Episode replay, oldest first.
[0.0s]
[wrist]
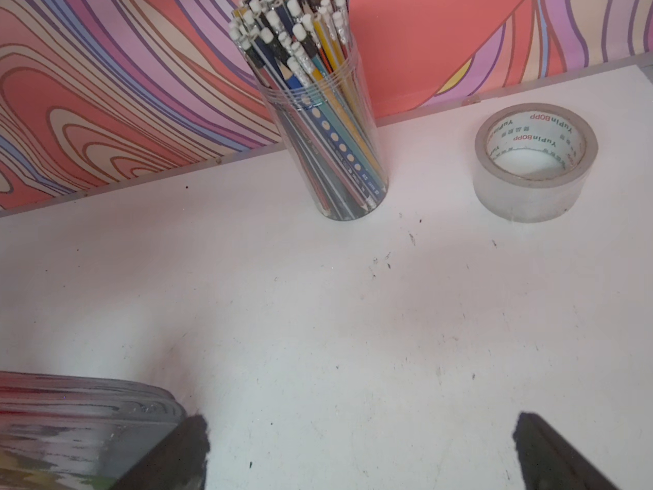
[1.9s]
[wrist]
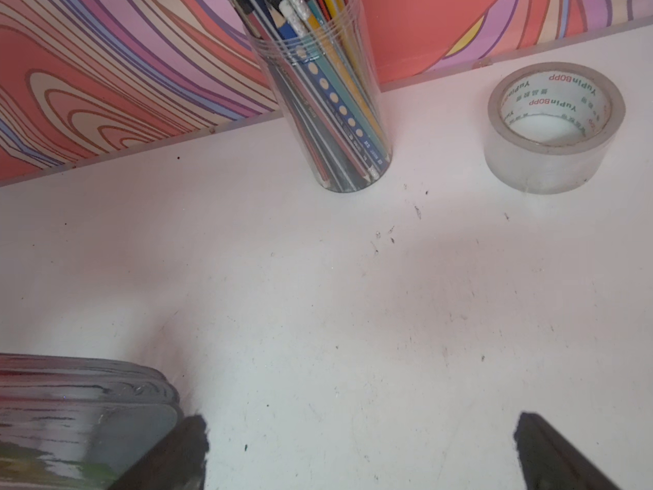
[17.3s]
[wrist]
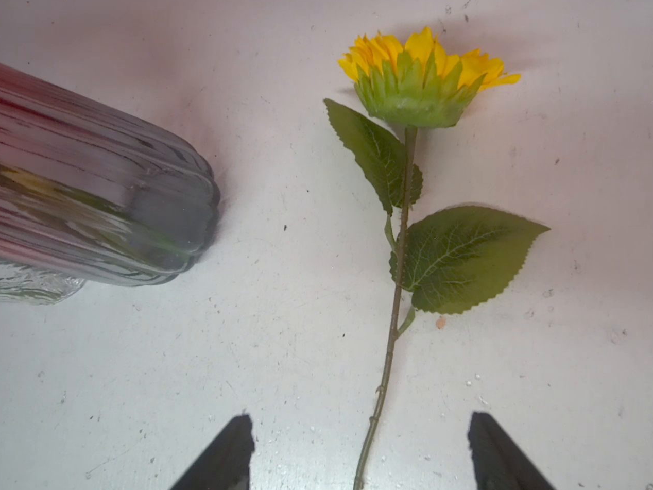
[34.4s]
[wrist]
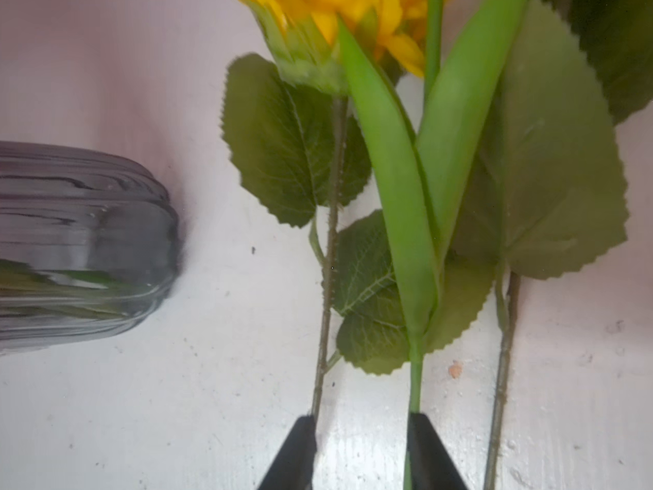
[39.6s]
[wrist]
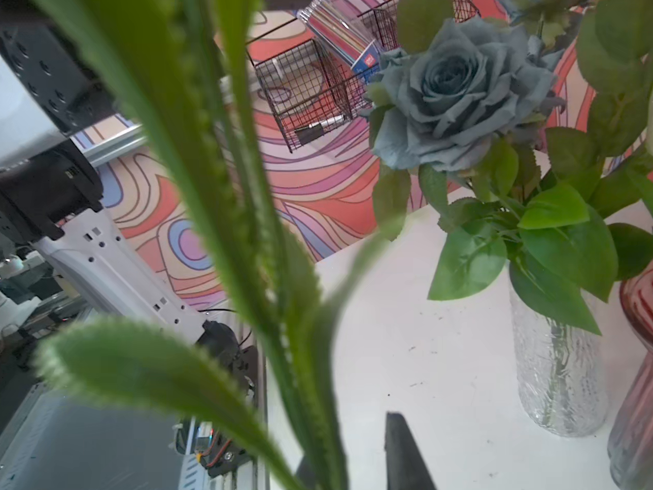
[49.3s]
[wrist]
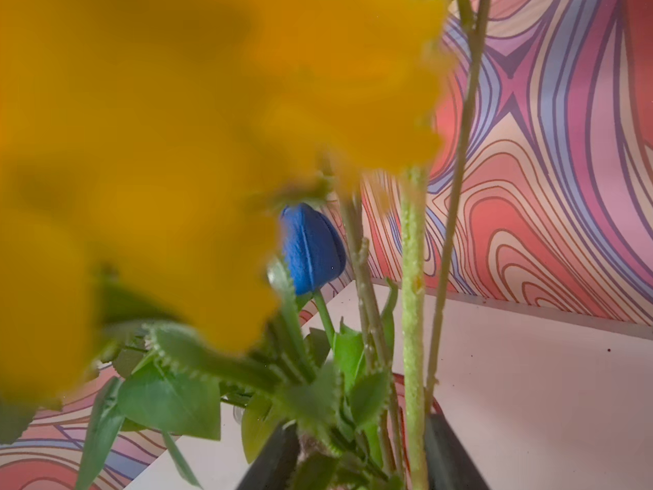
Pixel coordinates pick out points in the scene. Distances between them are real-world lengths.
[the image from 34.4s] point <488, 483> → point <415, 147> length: 137 mm
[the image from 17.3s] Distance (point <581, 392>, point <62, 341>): 368 mm
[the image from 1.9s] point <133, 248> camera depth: 402 mm
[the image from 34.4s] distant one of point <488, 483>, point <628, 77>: point <488, 483>
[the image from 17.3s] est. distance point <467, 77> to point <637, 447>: 202 mm
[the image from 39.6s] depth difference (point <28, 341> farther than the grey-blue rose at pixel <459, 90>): 947 mm
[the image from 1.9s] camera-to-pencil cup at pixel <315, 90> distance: 253 mm
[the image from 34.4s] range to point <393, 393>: 165 mm
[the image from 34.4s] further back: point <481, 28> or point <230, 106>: point <230, 106>
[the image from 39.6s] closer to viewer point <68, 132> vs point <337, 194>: point <68, 132>
